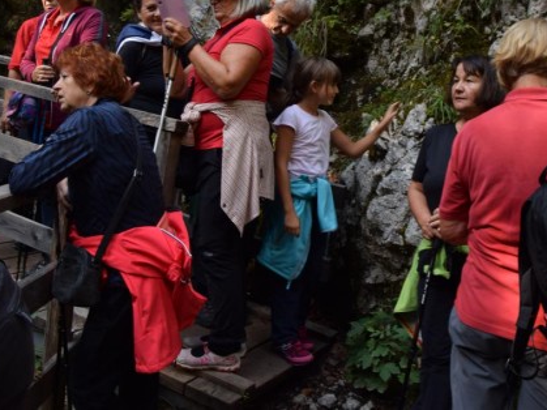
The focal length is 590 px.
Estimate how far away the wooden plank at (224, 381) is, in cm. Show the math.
Edges: (203, 371), (251, 392)
True span ≈ 34.1 cm
Span in pixels = √((251 − 203)² + (392 − 371)²) = 52 px
Depth = focal length × true span ÷ span in pixels = 590 × 34.1 ÷ 52 = 386.9 cm
